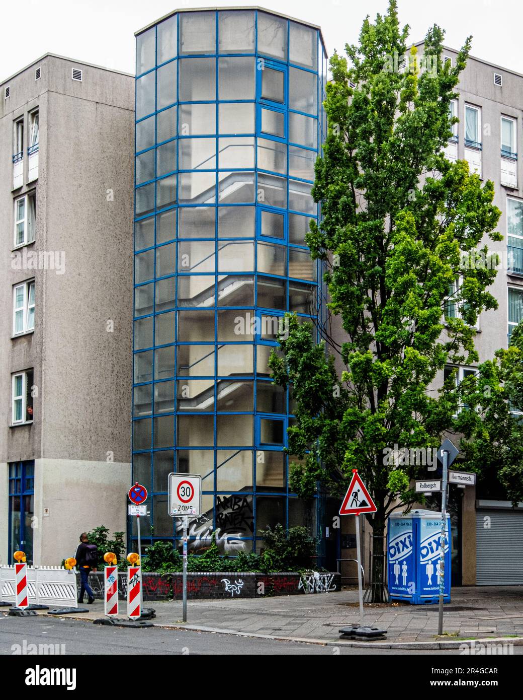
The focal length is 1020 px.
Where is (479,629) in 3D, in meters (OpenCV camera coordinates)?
(3.65, 4.67, 17.08)

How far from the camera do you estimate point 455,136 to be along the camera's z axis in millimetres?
33188

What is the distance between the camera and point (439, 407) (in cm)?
2203

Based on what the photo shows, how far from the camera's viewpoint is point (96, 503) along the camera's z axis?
31422mm

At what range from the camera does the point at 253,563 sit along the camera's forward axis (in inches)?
1052

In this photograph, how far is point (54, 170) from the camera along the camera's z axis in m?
32.0

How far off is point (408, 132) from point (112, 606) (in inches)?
481

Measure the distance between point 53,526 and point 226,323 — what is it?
7959mm

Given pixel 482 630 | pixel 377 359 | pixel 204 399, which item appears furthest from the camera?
pixel 204 399

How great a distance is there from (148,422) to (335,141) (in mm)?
10778

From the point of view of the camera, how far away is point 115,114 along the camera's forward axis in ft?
111

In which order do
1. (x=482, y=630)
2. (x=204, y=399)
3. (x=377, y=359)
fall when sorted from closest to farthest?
(x=482, y=630) < (x=377, y=359) < (x=204, y=399)

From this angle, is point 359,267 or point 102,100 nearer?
point 359,267

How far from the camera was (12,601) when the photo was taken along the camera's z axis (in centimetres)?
2419

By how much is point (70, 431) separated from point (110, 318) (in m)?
3.94

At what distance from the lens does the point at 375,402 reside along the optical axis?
2720cm

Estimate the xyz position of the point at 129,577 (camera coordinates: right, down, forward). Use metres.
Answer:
(-2.39, 4.12, 18.52)

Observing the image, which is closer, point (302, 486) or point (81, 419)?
point (302, 486)

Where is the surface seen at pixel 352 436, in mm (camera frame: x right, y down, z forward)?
(2027, 1916, 22672)

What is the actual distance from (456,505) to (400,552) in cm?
964

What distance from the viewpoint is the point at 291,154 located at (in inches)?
1207

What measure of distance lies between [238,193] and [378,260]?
7450 mm

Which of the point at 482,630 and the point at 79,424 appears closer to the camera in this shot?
the point at 482,630
